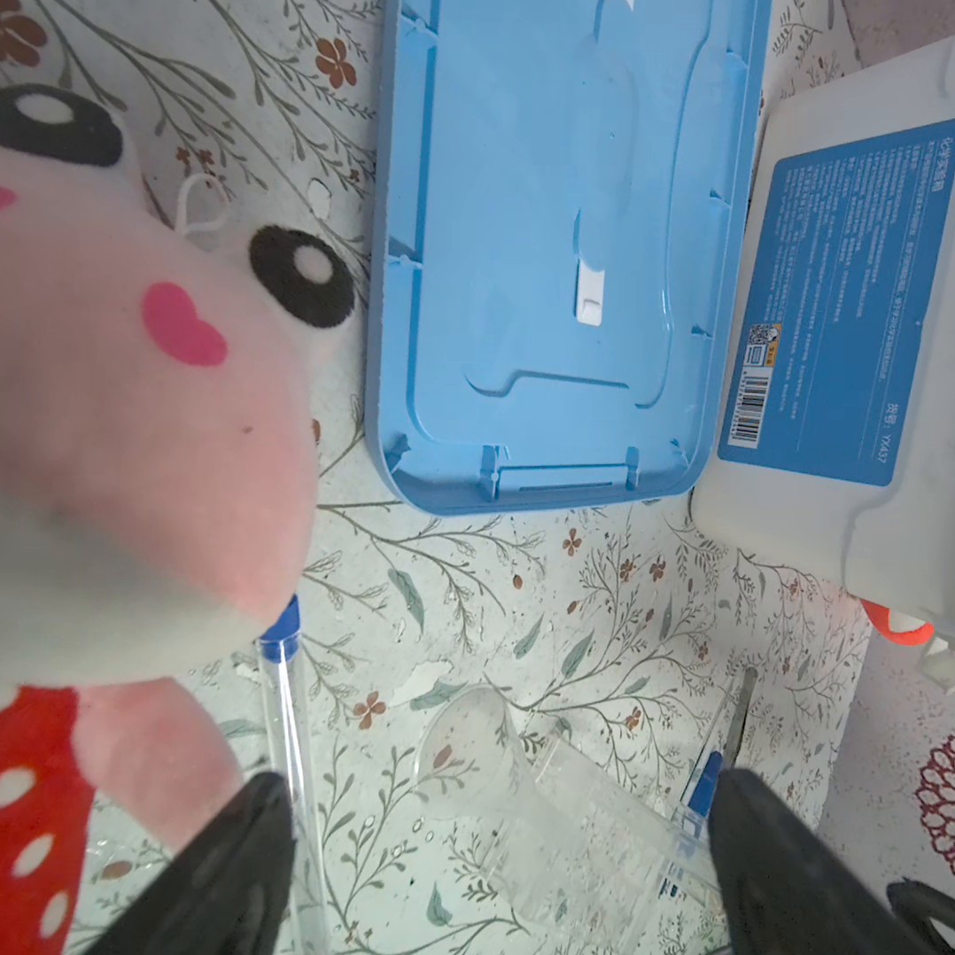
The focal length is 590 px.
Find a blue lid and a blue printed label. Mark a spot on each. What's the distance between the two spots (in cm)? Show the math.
Blue lid: pixel (574, 58), depth ≈ 26.6 cm
Blue printed label: pixel (857, 201), depth ≈ 33.7 cm
Offset across the image ≈ 17.2 cm
Depth offset = 33.7 - 26.6 = 7.1 cm
Distance = √(offset across the image² + depth offset²) = √(17.2² + 7.1²) = 18.6 cm
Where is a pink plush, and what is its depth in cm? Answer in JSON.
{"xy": [13, 463], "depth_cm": 9.5}
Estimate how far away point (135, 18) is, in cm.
16.4
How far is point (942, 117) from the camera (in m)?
0.309
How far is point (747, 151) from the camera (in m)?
0.359
